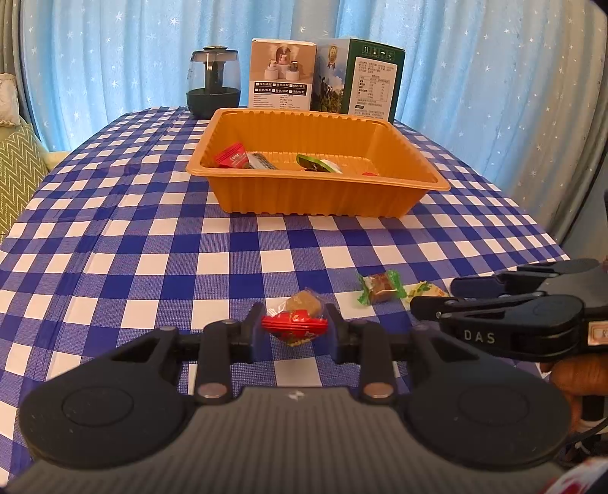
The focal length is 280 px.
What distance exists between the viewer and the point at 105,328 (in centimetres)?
17.2

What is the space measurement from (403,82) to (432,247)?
2.276ft

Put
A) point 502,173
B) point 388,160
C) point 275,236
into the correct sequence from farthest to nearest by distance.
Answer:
point 502,173, point 388,160, point 275,236

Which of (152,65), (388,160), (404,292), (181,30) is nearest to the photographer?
(404,292)

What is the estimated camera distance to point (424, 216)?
33.9 centimetres

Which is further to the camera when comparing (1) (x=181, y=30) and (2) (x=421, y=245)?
(1) (x=181, y=30)

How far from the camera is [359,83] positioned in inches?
18.73

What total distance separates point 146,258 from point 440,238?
316 millimetres

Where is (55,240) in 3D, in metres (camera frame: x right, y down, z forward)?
(-0.268, 0.000, 0.231)

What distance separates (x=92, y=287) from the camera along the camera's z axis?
198 millimetres

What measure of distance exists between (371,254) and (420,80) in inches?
31.96

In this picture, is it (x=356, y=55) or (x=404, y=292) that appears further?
(x=356, y=55)

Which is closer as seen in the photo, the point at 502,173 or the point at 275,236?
the point at 275,236

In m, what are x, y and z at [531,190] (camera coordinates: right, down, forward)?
(1.042, -0.220, 0.912)

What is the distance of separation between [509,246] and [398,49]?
0.418m

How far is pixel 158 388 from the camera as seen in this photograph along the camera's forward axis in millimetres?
56

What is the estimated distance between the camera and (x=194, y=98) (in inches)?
21.58

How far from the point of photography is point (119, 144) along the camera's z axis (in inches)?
17.15

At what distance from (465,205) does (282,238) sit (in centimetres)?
29.9

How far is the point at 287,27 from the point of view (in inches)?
28.11

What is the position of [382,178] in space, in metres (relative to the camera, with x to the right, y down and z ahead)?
(0.085, -0.060, 0.264)

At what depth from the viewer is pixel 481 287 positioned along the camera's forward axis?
0.628 feet

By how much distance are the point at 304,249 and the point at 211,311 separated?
0.107 meters
